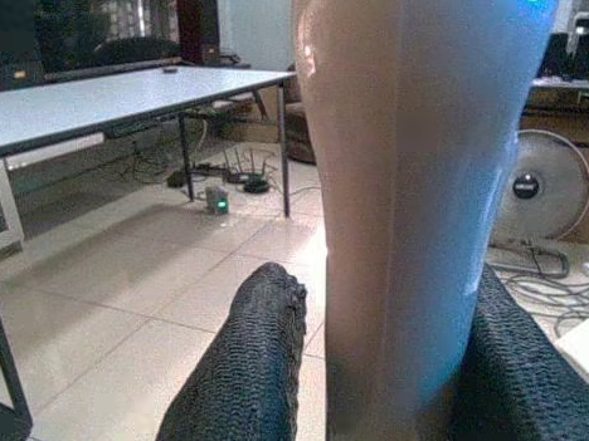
**Say the depth of the spot at (x=432, y=410).**
6.9 cm

**Using depth, how far is the spot at (x=410, y=328) from the spot at (x=361, y=230)?**
1.4 cm

**Checking: how far is the spot at (x=291, y=279) from my camera right now?**
8.7 cm

**Depth reading at the spot at (x=433, y=400)?**
6.9 cm

**I'd like the distance from the camera to the spot at (x=361, y=230).**
6.0 cm

**Give me the depth of the spot at (x=410, y=328).**
6.3 cm

